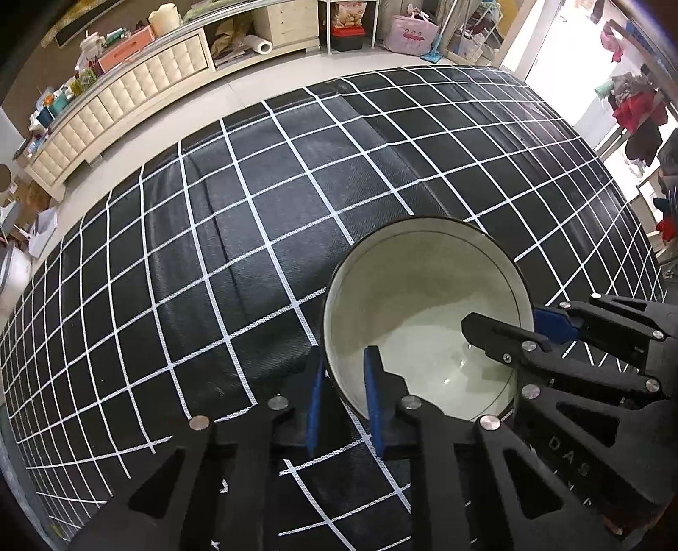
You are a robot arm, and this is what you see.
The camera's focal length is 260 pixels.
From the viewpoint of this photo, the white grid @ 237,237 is 17.2 centimetres away.
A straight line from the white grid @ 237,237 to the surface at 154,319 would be 8.9 centimetres long.
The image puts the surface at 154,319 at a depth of 15.2 centimetres.
